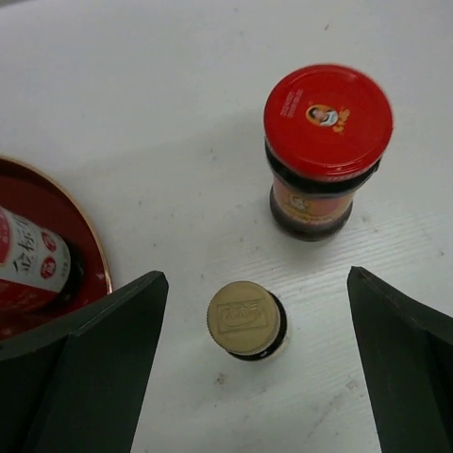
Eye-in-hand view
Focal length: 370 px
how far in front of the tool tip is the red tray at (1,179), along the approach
16.3 centimeters
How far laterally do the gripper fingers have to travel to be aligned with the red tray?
Left: 23.0 centimeters
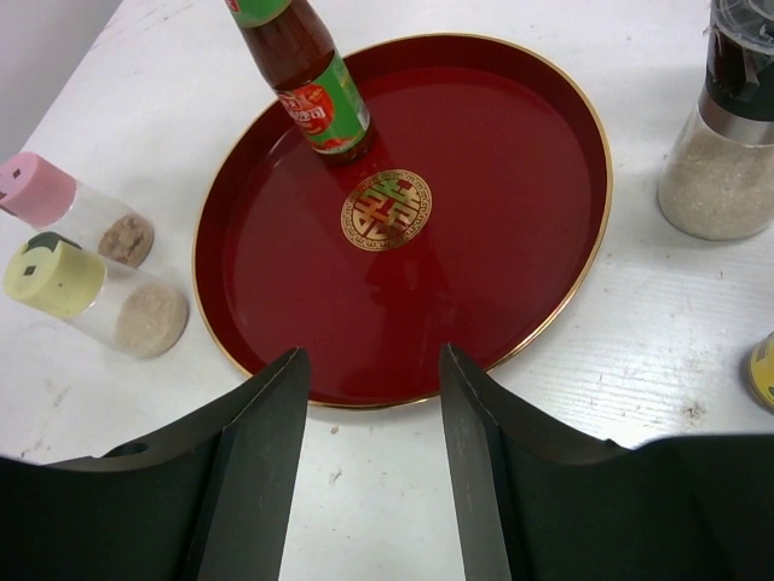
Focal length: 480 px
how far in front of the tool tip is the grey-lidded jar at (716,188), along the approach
11.2 centimeters
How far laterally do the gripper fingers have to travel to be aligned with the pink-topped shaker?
Left: 24.6 centimeters
